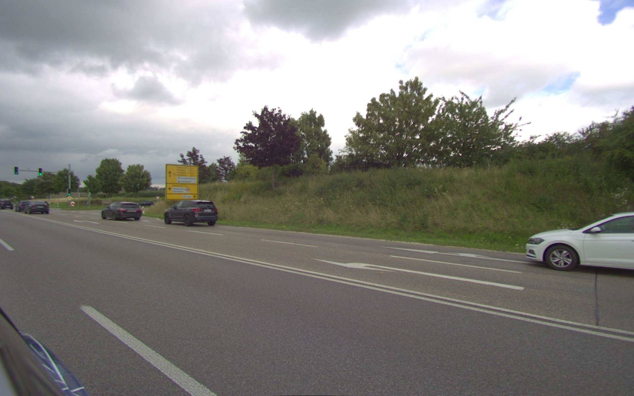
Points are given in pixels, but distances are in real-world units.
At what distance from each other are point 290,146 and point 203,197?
16.0 m

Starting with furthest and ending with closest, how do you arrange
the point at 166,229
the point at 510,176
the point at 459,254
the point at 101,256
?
1. the point at 166,229
2. the point at 510,176
3. the point at 459,254
4. the point at 101,256

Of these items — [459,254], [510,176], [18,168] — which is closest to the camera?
[459,254]

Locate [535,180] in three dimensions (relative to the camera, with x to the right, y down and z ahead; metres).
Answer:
(11.06, -0.78, 16.34)

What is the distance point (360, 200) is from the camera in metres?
21.4

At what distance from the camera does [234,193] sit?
3467 cm

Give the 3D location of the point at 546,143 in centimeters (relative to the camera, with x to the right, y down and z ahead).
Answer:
(1468, -326, 2059)

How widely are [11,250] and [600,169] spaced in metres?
22.7

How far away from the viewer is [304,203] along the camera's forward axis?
25.1 metres

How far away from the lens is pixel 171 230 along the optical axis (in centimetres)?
1819

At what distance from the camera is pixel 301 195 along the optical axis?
2684 cm

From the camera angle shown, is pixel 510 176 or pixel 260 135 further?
pixel 260 135

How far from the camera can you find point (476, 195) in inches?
687

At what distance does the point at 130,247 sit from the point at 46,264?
3.33 meters

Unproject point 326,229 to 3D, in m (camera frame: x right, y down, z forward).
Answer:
(0.85, 1.91, 19.94)

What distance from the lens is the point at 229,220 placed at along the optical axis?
2762cm

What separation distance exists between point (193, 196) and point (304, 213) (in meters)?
20.0

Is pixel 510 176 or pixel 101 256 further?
pixel 510 176

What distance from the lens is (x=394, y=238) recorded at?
1515 centimetres

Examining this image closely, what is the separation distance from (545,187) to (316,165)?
23.6 metres

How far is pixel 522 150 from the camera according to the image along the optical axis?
20832 millimetres

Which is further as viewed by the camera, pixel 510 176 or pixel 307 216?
pixel 307 216

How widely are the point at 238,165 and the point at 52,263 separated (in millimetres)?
45786
